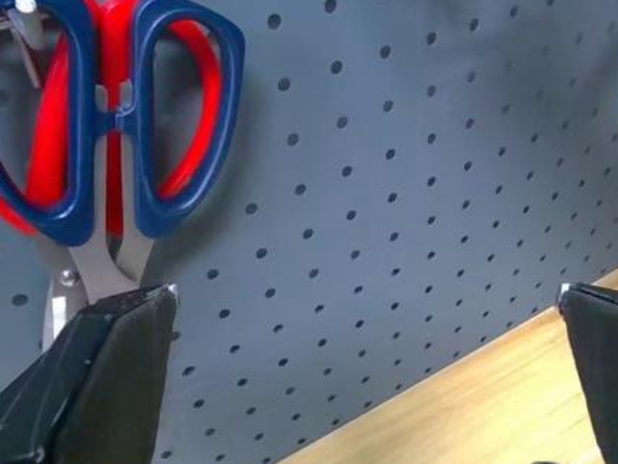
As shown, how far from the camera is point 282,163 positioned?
234mm

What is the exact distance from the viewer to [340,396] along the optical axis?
330 mm

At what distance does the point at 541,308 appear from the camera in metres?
0.40

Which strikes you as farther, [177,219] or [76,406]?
[177,219]

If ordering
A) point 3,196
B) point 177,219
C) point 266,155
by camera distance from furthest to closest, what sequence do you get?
point 266,155 → point 177,219 → point 3,196

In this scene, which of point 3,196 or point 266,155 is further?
point 266,155

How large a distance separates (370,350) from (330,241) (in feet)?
0.28

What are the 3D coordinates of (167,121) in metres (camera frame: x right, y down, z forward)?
(-0.049, -0.038, 0.199)

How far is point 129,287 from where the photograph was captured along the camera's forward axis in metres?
0.20

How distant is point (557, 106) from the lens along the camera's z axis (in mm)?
299

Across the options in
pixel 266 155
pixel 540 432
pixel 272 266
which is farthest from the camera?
pixel 540 432

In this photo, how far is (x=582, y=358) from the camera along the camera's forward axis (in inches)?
3.92

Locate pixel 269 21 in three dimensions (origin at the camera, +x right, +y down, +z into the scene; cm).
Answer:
(-1.4, -7.4, 20.6)

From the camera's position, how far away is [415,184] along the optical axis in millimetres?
276

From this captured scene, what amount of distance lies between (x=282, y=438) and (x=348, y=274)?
0.11 meters

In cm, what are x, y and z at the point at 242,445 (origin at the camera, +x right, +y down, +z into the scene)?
(-3.6, 11.8, 31.0)

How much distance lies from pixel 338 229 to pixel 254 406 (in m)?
0.11

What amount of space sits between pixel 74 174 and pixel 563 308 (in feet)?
0.45

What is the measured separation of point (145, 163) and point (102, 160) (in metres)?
0.01

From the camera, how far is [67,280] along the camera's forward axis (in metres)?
0.20

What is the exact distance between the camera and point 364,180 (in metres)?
0.26

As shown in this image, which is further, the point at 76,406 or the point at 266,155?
the point at 266,155

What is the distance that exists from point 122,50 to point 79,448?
13.0cm
